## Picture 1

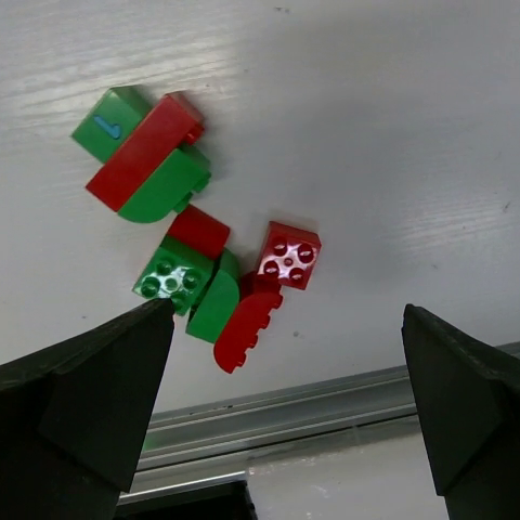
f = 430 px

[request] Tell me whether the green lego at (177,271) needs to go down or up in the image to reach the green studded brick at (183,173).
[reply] Up
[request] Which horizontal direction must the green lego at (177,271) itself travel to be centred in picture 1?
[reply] Right
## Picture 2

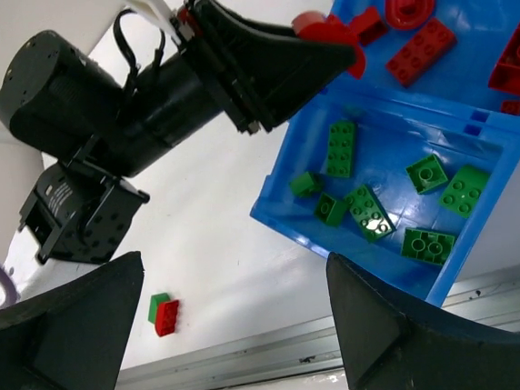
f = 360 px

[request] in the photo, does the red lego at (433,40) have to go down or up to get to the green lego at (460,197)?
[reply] Down
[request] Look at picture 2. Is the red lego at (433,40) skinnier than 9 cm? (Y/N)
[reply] Y
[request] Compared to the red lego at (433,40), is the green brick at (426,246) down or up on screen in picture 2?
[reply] Down
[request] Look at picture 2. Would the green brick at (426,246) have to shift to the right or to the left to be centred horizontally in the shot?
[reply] Left
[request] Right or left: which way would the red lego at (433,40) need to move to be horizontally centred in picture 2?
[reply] Left
